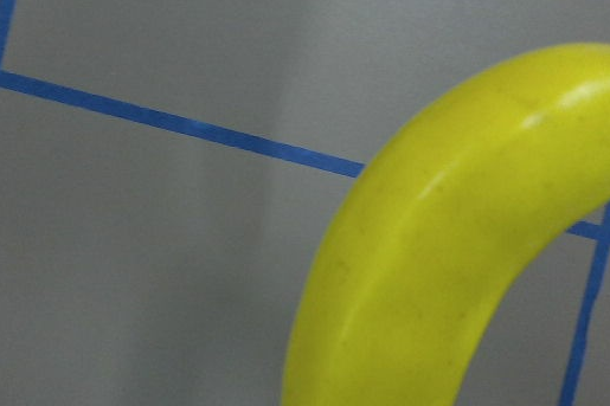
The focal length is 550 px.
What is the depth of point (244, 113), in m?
0.339
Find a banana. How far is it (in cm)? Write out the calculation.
Position in the image: (550, 133)
Edge pixels: (373, 159), (514, 278)
Apparent size = √((514 − 373)² + (278 − 159)²) = 185 px
Actual size ≈ 3.7 cm
Depth = focal length × actual size / apparent size = 550 × 3.7 / 185 = 11.0 cm
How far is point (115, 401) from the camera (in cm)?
33.7
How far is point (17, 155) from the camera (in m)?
0.330
